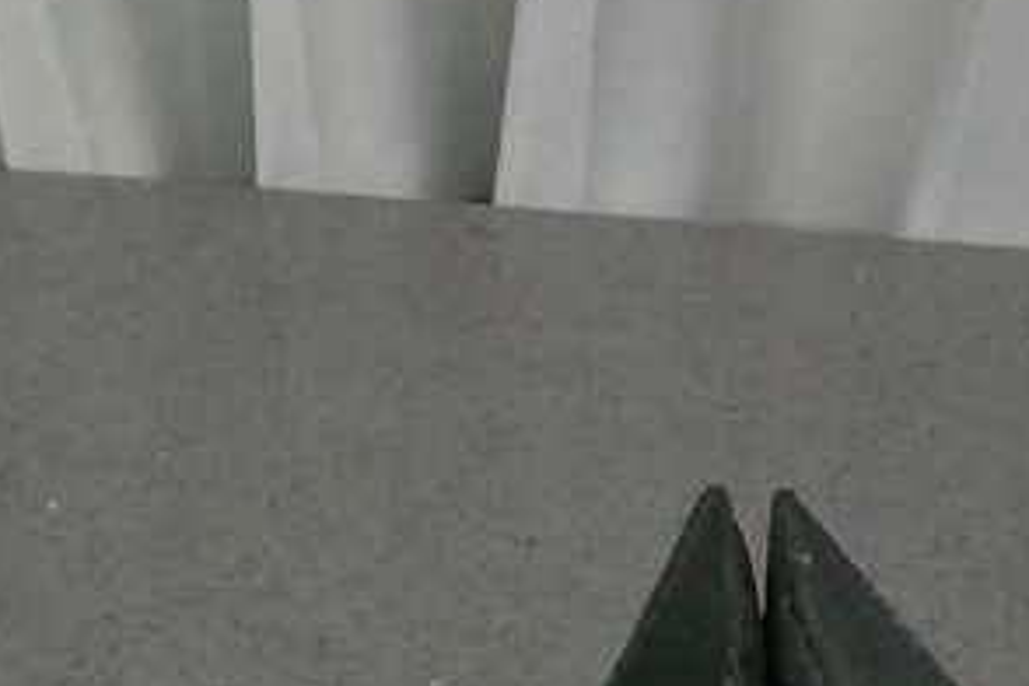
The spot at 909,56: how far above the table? 94 mm
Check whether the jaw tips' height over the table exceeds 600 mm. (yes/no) No
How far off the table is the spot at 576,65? 87 mm
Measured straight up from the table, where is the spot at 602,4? 117 mm
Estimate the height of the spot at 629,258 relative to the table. 0 mm
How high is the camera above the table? 340 mm
